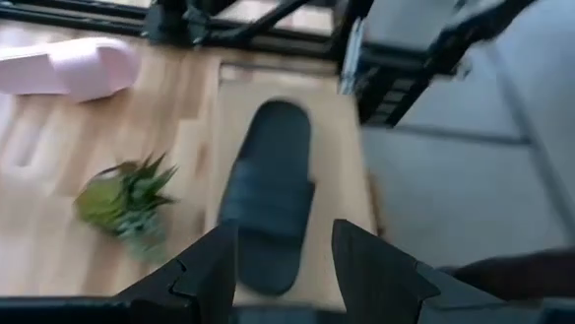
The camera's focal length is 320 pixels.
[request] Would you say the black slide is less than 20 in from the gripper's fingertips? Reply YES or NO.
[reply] YES
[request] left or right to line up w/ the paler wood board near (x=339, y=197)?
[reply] right
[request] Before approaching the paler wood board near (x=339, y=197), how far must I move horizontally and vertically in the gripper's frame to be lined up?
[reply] right by 3.4 in and down by 4.0 in
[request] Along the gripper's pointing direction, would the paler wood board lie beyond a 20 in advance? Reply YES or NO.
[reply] NO
